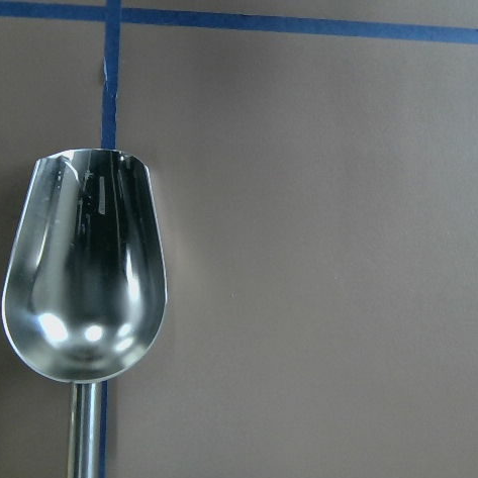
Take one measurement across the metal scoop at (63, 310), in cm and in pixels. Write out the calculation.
Physical size ≈ 9.7 cm
Opposite edges: (1, 297), (157, 331)
Size in the image = sqrt((157 - 1)^2 + (331 - 297)^2) = 160 px
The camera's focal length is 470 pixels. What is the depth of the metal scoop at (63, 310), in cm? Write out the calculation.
Distance from the camera = focal length * physical size / size in the image = 470 * 9.7 / 160 = 28.5 cm
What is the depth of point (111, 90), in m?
0.318
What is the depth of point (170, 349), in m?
0.332
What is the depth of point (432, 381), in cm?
34.0
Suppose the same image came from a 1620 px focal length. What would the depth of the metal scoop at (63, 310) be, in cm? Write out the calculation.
Distance from the camera = focal length * physical size / size in the image = 1620 * 9.7 / 160 = 98.2 cm
